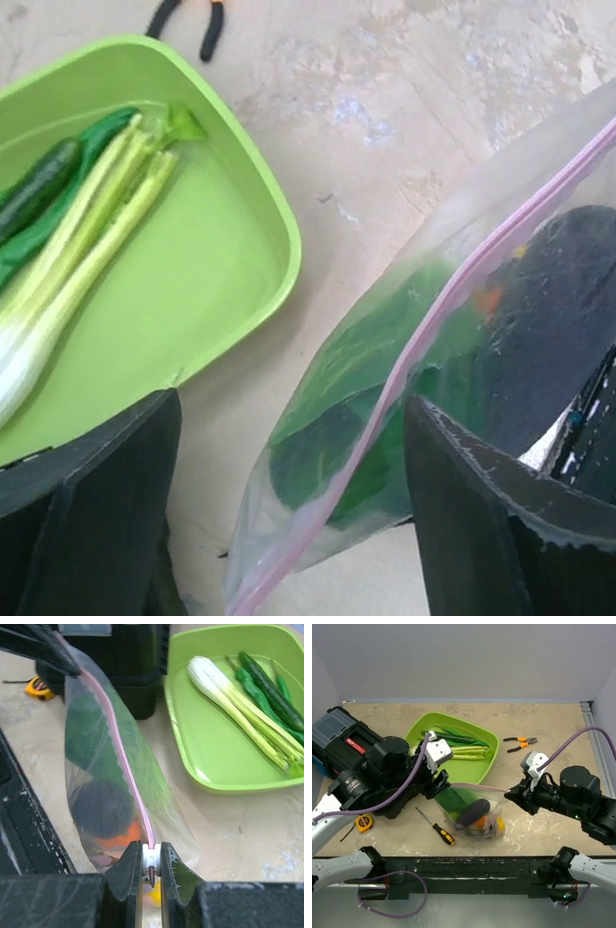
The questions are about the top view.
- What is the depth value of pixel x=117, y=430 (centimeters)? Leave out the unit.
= 10.9
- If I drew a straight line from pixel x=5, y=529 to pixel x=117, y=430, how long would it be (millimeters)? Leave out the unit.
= 45
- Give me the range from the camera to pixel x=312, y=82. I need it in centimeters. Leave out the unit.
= 51.2
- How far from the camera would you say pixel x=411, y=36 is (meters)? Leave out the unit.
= 0.514
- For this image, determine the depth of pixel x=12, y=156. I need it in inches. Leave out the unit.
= 19.0
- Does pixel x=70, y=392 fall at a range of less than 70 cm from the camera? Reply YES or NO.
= YES.
